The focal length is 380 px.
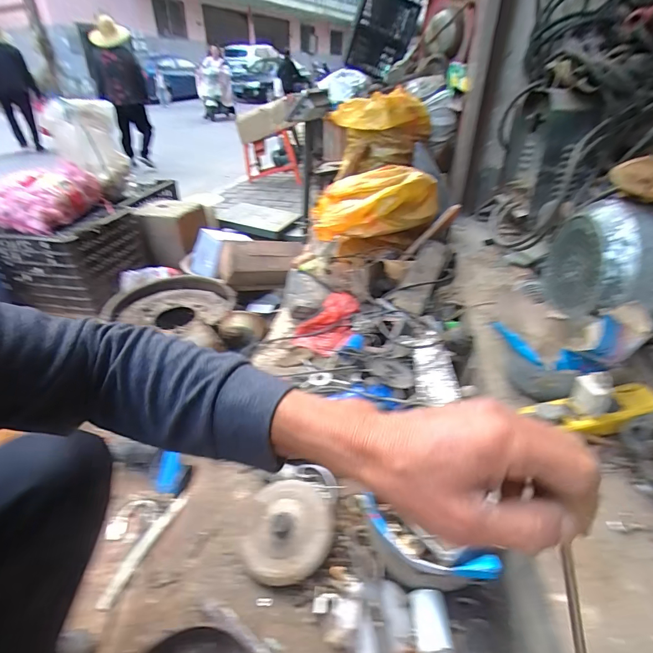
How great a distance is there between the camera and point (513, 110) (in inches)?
47.05

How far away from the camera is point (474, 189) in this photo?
4.819 ft

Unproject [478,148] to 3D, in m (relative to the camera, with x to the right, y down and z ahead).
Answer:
(0.551, -0.643, 1.379)

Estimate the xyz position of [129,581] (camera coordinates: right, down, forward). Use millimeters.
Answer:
(-361, 468, 700)

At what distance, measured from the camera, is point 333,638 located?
1.586 ft

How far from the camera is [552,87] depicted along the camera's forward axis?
1.024 m

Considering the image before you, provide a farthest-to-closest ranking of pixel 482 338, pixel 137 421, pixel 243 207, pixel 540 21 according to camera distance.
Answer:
1. pixel 243 207
2. pixel 540 21
3. pixel 482 338
4. pixel 137 421

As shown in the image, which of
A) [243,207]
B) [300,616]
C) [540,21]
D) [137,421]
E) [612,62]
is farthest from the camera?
[243,207]

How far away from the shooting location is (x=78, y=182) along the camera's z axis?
168.3 cm

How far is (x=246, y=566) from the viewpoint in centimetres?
56.1

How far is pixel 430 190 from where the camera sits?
1.122 m

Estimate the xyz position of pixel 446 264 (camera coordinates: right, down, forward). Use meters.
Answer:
(0.352, -0.181, 1.117)

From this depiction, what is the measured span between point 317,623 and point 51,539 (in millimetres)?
341

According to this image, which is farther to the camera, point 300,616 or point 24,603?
point 300,616

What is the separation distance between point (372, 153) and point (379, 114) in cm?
14.7

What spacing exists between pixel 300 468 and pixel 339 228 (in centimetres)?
68.4

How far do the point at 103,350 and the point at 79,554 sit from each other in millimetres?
252

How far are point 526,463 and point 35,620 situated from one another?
502mm

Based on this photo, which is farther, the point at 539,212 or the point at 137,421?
the point at 539,212

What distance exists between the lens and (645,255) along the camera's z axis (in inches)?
23.80

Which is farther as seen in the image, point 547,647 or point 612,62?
point 612,62

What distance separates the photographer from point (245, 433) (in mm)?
271

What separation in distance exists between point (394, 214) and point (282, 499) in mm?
796
